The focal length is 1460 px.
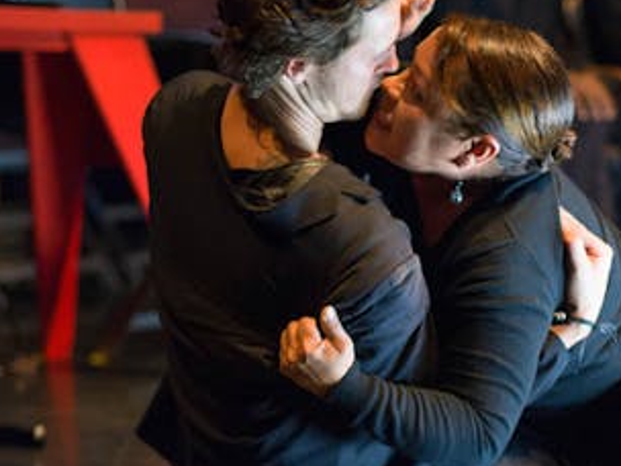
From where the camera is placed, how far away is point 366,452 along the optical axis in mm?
1729

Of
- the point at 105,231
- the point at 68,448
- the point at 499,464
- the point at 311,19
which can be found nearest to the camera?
the point at 311,19

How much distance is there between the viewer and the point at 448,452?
1.62 m

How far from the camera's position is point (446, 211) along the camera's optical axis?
177 centimetres

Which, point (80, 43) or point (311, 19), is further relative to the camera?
point (80, 43)

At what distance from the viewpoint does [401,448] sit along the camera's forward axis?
1.63 meters

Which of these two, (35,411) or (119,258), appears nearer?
(35,411)

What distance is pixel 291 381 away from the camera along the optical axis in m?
1.68

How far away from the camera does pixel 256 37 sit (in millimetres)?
1560

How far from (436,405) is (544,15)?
9.03 feet

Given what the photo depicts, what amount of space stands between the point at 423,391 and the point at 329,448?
155mm

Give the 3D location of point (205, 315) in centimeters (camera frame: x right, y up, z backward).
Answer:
(-12, -10, -172)

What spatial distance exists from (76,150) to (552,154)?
163 cm

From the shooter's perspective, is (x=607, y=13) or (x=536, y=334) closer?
(x=536, y=334)

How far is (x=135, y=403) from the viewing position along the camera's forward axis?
2803 millimetres

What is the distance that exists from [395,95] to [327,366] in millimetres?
353

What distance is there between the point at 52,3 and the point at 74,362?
818mm

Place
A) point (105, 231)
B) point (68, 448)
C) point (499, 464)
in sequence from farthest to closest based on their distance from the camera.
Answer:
point (105, 231)
point (68, 448)
point (499, 464)

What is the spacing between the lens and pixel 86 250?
14.8ft

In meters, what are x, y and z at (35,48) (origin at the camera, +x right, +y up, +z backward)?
(-0.52, 0.35, -2.79)

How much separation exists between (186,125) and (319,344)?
36cm

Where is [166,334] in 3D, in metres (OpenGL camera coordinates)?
(-0.18, -0.13, -1.84)

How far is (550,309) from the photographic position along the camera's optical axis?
1.67 meters
